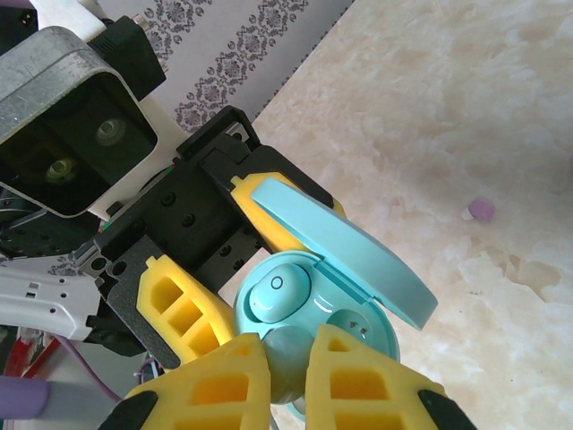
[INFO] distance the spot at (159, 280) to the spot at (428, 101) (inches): 16
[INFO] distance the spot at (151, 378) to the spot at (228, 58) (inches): 22
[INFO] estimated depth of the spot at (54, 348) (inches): 30
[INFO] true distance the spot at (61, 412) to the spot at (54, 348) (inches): 7
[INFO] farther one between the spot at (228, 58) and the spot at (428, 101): spot at (228, 58)
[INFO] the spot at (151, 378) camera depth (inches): 21
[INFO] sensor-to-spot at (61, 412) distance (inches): 25
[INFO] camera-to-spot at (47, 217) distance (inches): 9
